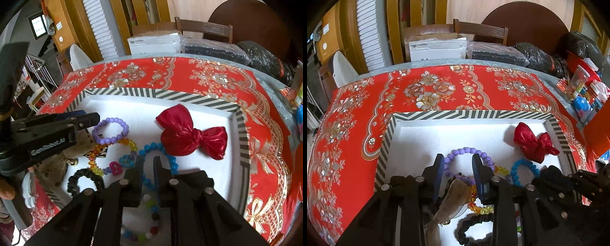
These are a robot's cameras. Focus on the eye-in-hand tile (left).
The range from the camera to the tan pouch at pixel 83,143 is 15.7 centimeters.
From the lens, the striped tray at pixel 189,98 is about 17.2 centimeters away.
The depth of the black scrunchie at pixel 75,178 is 14.6 centimeters.
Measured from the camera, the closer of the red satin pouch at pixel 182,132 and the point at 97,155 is the red satin pouch at pixel 182,132.
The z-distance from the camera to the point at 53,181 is 13.7 centimeters.
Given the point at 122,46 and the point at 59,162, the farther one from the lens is the point at 122,46.
